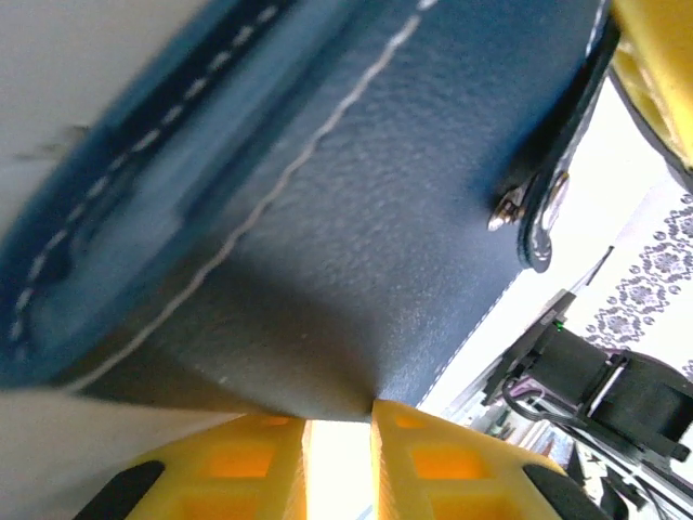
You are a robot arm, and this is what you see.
Input: Find the distance between the holder seen at x=357, y=217 and the camera. I need it in millimetres.
Output: 61
Input: Are the camera and the spot at pixel x=682, y=202 separated by more than 350 millimeters?
Output: yes
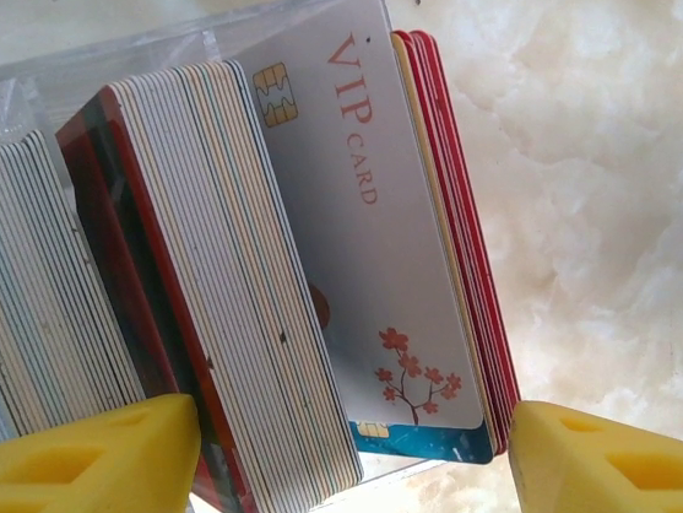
Input: Find the distance between the spot at pixel x=421, y=443 and the camera. I need it in millimetres.
Output: 101
Input: Are the camera and the spot at pixel x=92, y=487 separated by more than 80 millimeters?
Output: no
